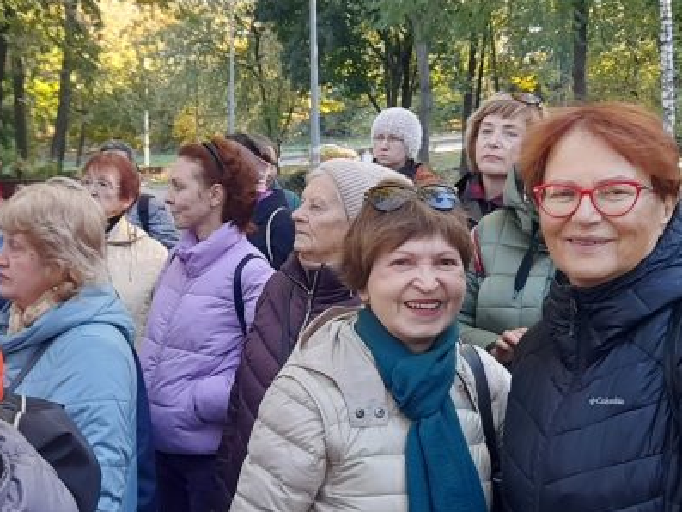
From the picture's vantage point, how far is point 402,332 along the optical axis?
229 cm

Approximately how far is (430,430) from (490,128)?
2250mm

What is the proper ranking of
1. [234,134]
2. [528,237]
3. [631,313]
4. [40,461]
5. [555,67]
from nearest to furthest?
1. [40,461]
2. [631,313]
3. [528,237]
4. [234,134]
5. [555,67]

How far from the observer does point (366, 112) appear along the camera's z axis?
158ft

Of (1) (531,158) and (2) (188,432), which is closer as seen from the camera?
(1) (531,158)

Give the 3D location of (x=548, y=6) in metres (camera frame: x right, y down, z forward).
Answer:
(3.50, -4.28, 18.25)

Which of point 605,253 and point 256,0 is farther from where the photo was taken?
point 256,0

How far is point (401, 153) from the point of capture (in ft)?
18.1

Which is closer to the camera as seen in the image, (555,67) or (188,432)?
(188,432)

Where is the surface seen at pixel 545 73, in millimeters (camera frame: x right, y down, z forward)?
(7518, -6857, 39883)

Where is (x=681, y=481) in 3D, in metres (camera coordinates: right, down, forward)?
(0.58, 0.39, 1.86)

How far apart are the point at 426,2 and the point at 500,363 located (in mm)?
18354

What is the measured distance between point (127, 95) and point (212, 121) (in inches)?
226

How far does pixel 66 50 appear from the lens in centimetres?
2588

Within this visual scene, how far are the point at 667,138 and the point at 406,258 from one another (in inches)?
23.5

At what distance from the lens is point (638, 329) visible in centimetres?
196

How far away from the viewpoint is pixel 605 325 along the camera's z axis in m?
1.98

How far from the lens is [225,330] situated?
3.74 meters

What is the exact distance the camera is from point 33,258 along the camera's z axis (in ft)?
9.54

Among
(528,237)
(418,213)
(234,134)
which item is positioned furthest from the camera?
(234,134)

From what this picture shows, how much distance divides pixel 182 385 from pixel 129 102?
4462cm

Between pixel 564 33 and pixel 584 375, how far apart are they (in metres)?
17.5

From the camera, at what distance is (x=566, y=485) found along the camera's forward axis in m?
1.95
